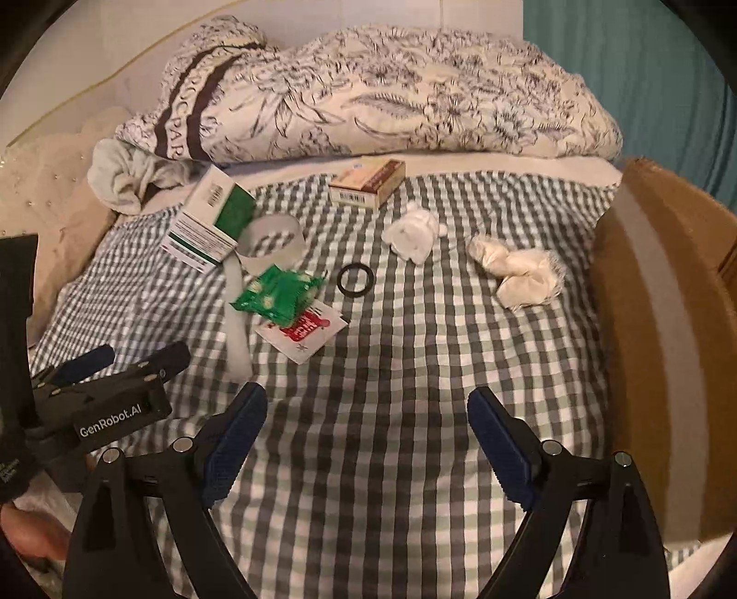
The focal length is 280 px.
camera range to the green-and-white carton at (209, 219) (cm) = 24.9
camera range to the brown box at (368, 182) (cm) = 33.9
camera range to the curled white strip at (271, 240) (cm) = 33.0
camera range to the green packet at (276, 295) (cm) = 24.0
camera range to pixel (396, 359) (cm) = 21.7
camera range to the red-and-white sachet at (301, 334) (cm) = 23.3
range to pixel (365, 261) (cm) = 28.7
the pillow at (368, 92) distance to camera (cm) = 36.1
